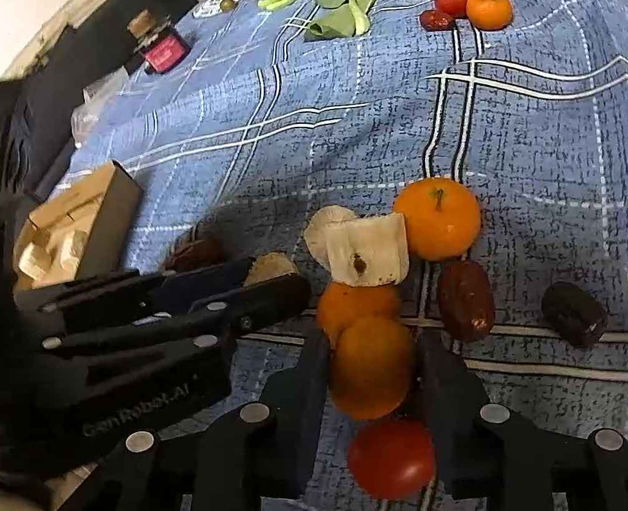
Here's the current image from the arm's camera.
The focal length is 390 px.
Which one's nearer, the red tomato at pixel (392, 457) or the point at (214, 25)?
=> The red tomato at pixel (392, 457) is closer to the camera.
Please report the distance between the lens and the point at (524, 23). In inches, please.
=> 7.9 inches or so.
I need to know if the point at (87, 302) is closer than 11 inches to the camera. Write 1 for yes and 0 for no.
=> 1
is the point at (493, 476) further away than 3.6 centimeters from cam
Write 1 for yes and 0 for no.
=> 1
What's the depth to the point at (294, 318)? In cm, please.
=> About 17.9 centimeters from the camera.
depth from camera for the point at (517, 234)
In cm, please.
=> The point at (517, 234) sits about 14.1 centimeters away.
